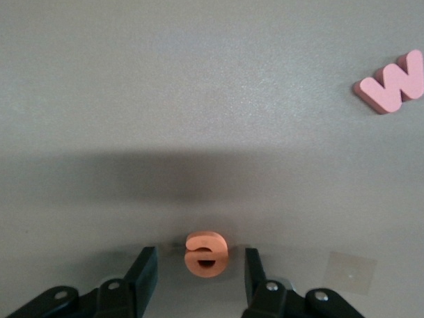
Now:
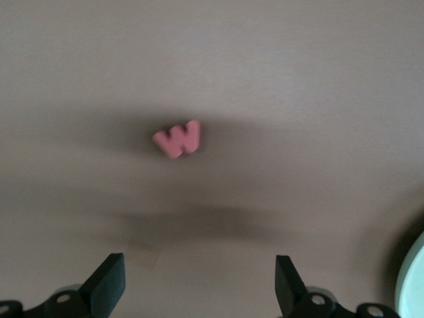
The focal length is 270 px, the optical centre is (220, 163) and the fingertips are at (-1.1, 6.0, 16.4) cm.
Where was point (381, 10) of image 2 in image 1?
out of view
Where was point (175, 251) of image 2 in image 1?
[399, 258]
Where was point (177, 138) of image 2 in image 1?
[392, 83]
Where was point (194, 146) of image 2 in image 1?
[421, 90]
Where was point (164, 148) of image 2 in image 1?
[374, 100]
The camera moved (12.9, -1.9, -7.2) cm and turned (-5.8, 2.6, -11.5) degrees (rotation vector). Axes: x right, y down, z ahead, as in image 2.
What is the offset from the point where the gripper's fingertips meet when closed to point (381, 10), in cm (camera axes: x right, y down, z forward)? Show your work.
In image 1: out of view, so can't triangulate
Depth by eye ≈ 20.5 cm
Right of the camera ≈ 12.4 cm
Down from the camera ≈ -11.8 cm
Offset = (right, down, depth) - fingertips = (12.4, -11.8, 20.5) - (-1.1, 6.0, 16.4) = (13.5, -17.8, 4.1) cm
Between the fingers? no
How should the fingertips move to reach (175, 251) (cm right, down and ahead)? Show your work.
In image 1: (399, 258)
Lens distortion: small
Without the rotation = (399, 258) rotated by (5.8, -2.6, 11.5) degrees = (358, 257)
Disparity in x = 358 - 175 = 183 px
Pixels from centre = 358 - 220 = 138 px
Depth = (focal length * move right - pixels from centre * move ahead) / disparity = (270 * 12.9 - 138 * (-7.2)) / 183 = (3483 - (-993.6)) / 183 = 4476.6 / 183 = 24.5 cm
Right of the camera = (x - centre x) * depth / focal length = (175 - 220) * 24.5 / 270 = -4.1 cm
Down from the camera = (y - centre y) * depth / focal length = (251 - 163) * 24.5 / 270 = 8.0 cm
Offset = (right, down, depth) - fingertips = (-4.1, 8.0, 24.5) - (-1.1, 6.0, 16.4) = (-3.0, 2.0, 8.1) cm
Between the fingers? no
